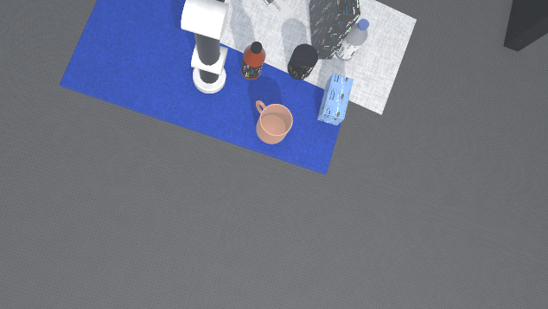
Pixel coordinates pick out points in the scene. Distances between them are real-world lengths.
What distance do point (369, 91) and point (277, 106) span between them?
32.6cm

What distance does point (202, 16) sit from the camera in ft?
3.09

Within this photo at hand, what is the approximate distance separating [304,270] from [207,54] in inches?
51.69

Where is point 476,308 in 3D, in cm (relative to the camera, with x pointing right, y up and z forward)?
(94.5, -71.7, 226.3)

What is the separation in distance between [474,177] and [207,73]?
1615 millimetres

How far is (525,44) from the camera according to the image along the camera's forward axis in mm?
2457

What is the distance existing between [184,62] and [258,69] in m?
0.23

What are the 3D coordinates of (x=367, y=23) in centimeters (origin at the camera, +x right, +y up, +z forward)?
(25.7, 35.9, 132.5)

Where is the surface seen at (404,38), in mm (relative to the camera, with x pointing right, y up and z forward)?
(419, 374, 1553)

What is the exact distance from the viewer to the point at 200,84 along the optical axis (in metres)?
1.40

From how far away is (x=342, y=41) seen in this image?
1.37 metres

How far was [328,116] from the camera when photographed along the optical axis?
1.41 meters

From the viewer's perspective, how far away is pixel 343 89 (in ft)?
4.62

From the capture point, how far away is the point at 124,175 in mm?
2163

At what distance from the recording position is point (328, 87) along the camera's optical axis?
1.43 m

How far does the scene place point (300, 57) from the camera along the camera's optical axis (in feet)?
4.51
